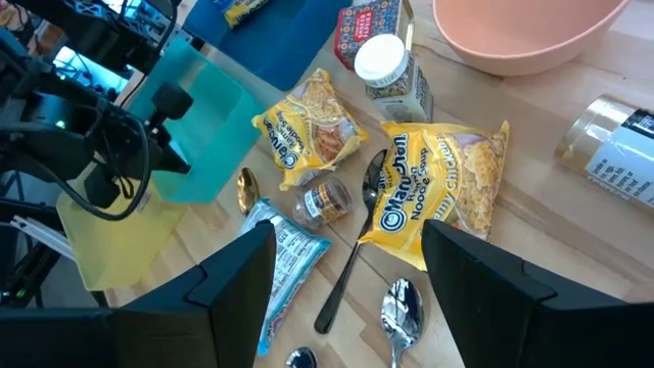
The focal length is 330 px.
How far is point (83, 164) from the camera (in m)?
0.329
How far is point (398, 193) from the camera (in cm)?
29.5
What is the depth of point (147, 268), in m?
0.527
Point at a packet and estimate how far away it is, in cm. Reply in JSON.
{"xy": [444, 164], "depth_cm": 27.6}
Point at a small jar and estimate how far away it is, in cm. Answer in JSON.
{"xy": [386, 66], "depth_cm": 27.3}
